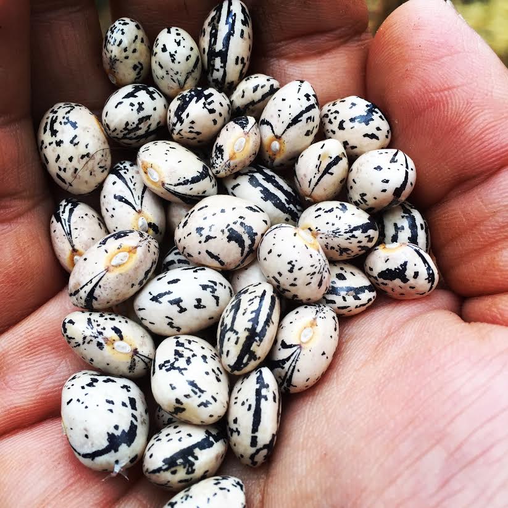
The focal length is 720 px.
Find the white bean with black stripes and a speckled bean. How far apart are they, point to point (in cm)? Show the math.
White bean with black stripes: at (131, 202), depth ≈ 11.7 cm
Speckled bean: at (104, 420), depth ≈ 10.0 cm
Offset in the image plane ≈ 3.1 cm
Depth offset = 11.7 - 10.0 = 1.7 cm
Straight-line distance = √(offset in the image plane² + depth offset²) = √(3.1² + 1.7²) = 3.5 cm
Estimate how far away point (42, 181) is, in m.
0.121
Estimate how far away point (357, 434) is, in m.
0.095
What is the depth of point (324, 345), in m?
0.105
